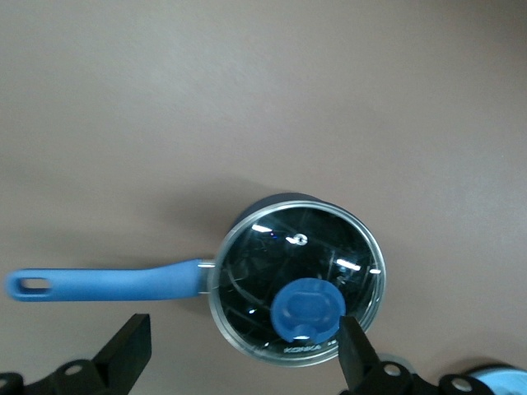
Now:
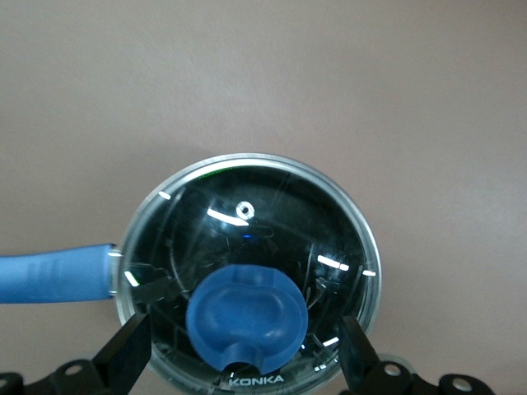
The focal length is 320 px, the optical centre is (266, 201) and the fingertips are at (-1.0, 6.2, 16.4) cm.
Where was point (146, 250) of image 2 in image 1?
[233, 265]
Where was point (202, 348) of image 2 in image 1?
[279, 328]
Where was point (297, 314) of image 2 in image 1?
[338, 307]
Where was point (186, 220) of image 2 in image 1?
[257, 245]
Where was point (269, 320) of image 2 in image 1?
[321, 311]
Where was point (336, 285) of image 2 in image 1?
[351, 282]
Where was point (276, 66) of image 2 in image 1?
[307, 119]
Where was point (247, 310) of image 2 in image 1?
[307, 306]
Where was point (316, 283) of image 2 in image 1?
[337, 280]
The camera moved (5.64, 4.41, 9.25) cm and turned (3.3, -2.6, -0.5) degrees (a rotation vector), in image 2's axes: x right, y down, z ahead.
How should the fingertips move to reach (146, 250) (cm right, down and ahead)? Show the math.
Same point in image 1: (233, 265)
Lens distortion: small
Corrected for the turn = (233, 265) rotated by (-3.3, 2.6, 0.5) degrees = (247, 284)
Parallax in x = 247 - 146 = 101 px
Pixels from centre = 247 - 266 = -19 px
Depth = (focal length * move right - pixels from centre * move ahead) / parallax = (320 * 5.64 - (-19) * 9.25) / 101 = (1804.8 - (-175.75)) / 101 = 1980.55 / 101 = 19.6 cm
Right of the camera = (x - centre x) * depth / focal length = (146 - 266) * 19.6 / 320 = -7.3 cm
Down from the camera = (y - centre y) * depth / focal length = (250 - 201) * 19.6 / 320 = 3.0 cm
Offset = (right, down, depth) - fingertips = (-7.3, 3.0, 19.6) - (-1.0, 6.2, 16.4) = (-6.3, -3.2, 3.2) cm
Between the fingers? no
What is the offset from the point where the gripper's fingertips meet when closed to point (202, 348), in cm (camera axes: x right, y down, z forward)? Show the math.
Same point in image 1: (279, 328)
Lens distortion: small
Corrected for the turn = (279, 328) rotated by (-3.3, 2.6, 0.5) degrees = (293, 350)
Parallax in x = 293 - 202 = 91 px
Pixels from centre = 293 - 266 = 27 px
Depth = (focal length * move right - pixels from centre * move ahead) / parallax = (320 * 5.64 - 27 * 9.25) / 91 = (1804.8 - 249.75) / 91 = 1555.05 / 91 = 17.1 cm
Right of the camera = (x - centre x) * depth / focal length = (202 - 266) * 17.1 / 320 = -3.4 cm
Down from the camera = (y - centre y) * depth / focal length = (348 - 201) * 17.1 / 320 = 7.9 cm
Offset = (right, down, depth) - fingertips = (-3.4, 7.9, 17.1) - (-1.0, 6.2, 16.4) = (-2.4, 1.7, 0.7) cm
Between the fingers? maybe
